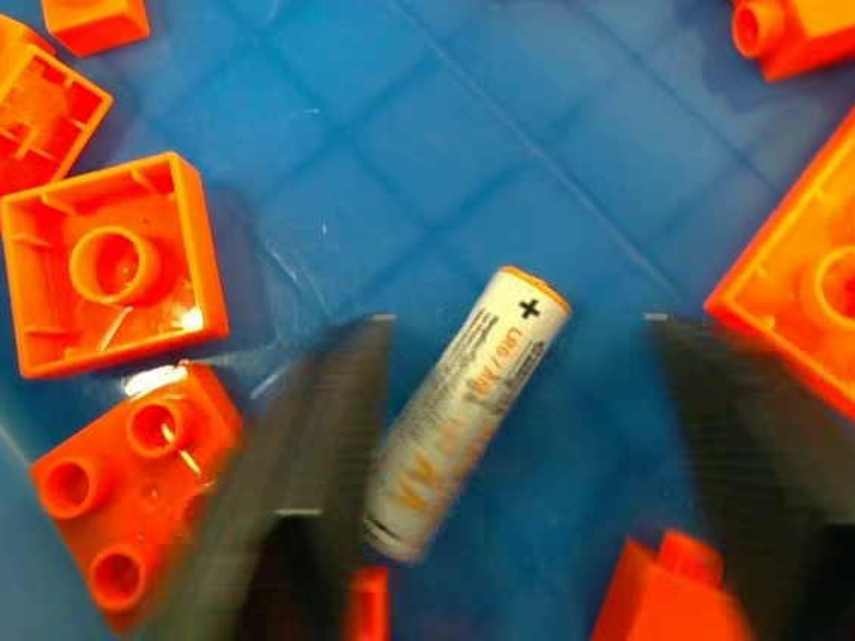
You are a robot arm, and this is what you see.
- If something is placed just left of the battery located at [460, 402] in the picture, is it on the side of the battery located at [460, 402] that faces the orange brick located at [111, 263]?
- yes
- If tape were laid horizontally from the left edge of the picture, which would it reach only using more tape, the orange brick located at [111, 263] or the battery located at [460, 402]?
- the battery
